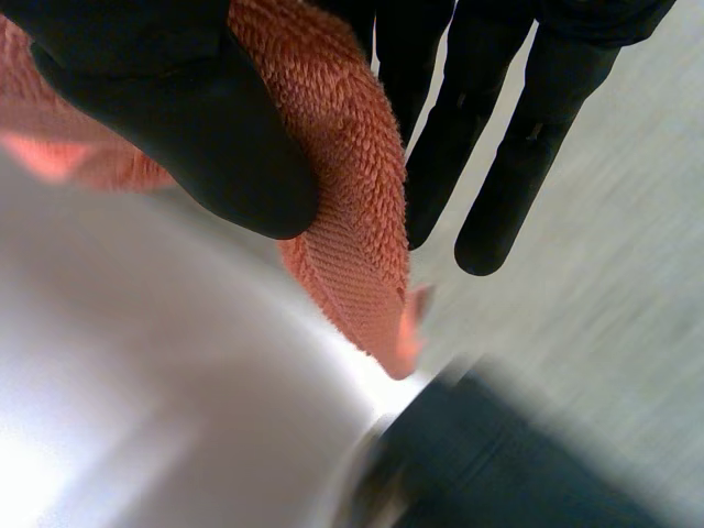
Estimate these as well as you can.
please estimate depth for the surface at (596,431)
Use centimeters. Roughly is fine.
57 cm
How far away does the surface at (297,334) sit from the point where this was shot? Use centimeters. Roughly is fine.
52 cm
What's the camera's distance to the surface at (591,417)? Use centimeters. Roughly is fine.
57 cm
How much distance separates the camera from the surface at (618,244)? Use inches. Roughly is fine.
21 in
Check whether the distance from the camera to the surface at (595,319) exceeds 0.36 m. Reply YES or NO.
YES
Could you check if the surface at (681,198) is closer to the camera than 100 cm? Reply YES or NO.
YES
